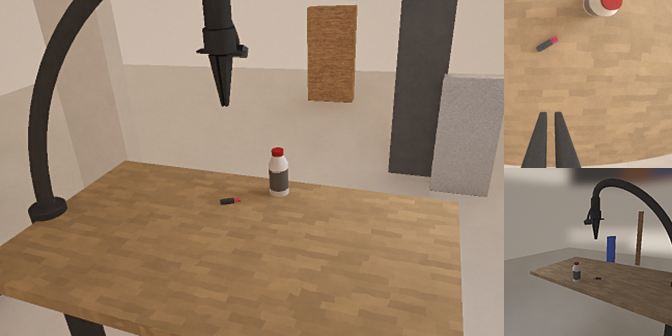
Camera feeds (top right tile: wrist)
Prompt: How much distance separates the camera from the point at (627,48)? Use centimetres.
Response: Somewhere near 36.9 centimetres.

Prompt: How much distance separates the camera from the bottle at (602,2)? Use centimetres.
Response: Somewhere near 21.1 centimetres.

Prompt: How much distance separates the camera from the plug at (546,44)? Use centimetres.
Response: Somewhere near 32.0 centimetres.

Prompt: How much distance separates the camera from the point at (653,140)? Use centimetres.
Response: Somewhere near 51.9 centimetres.

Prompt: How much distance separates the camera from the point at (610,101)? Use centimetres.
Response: Somewhere near 41.9 centimetres.

